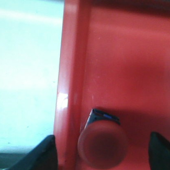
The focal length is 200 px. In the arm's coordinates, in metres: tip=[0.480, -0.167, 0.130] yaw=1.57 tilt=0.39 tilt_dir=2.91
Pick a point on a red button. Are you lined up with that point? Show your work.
Red button: at (103, 147)
Going straight down, the gripper lands at: (103, 140)
Gap right in the image ≈ 0.000 m
Gap up in the image ≈ -0.005 m
Image right, in the arm's axes = (cos(yaw), sin(yaw)) = (cos(1.57), sin(1.57)) = (0.001, 1.000)
Image up, in the arm's axes = (-sin(yaw), cos(yaw)) = (-1.000, 0.001)
Move = gap right × image right + gap up × image up = 0.000 × (0.001, 1.000) + (-0.005) × (-1.000, 0.001) = (0.005, 0.000) m
Target = tip + move = (0.480, -0.167) + (0.005, 0.000) = (0.485, -0.167) m
Length of the move = √(0.005² + 0.000²) = 0.005 m
Lined up (within 0.02 m)? 0.005 < 0.02, so yes
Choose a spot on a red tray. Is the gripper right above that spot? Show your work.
Red tray: at (169, 74)
Going straight down, the gripper lands at: (103, 140)
Gap right in the image ≈ 0.080 m
Gap up in the image ≈ 0.054 m
Image right, in the arm's axes = (cos(yaw), sin(yaw)) = (cos(1.57), sin(1.57)) = (0.001, 1.000)
Image up, in the arm's axes = (-sin(yaw), cos(yaw)) = (-1.000, 0.001)
Move = gap right × image right + gap up × image up = 0.080 × (0.001, 1.000) + 0.054 × (-1.000, 0.001) = (-0.054, 0.080) m
Target = tip + move = (0.480, -0.167) + (-0.054, 0.080) = (0.426, -0.087) m
Length of the move = √((-0.054)² + 0.080²) = 0.097 m
Lined up (within 0.02 m)? 0.097 ≥ 0.02, so no
